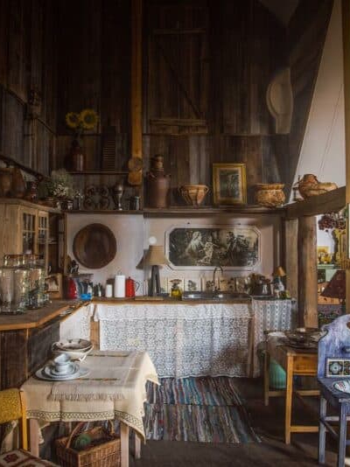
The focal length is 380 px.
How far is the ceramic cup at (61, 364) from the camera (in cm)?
267.0
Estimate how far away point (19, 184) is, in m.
4.387
